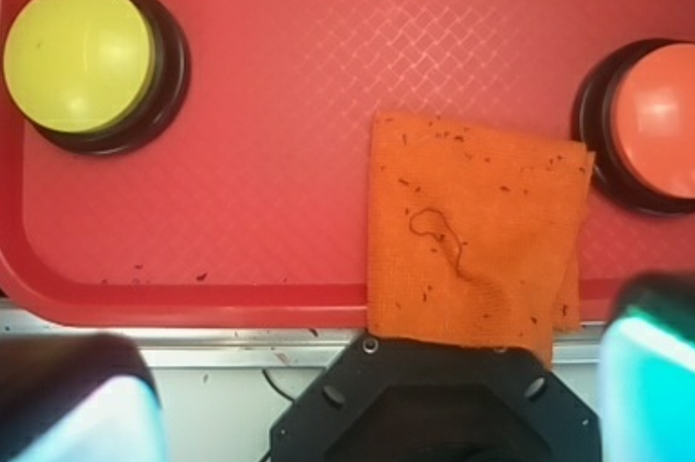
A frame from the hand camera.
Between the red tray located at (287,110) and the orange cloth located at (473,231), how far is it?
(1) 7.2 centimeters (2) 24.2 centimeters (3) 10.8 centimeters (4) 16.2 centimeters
3
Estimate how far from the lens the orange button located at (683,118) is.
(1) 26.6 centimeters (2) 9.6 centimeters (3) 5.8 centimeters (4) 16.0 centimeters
1
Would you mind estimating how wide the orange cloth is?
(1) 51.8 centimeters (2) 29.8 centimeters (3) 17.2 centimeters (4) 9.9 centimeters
4
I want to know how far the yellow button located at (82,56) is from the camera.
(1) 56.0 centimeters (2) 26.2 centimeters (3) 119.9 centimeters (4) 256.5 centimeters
2
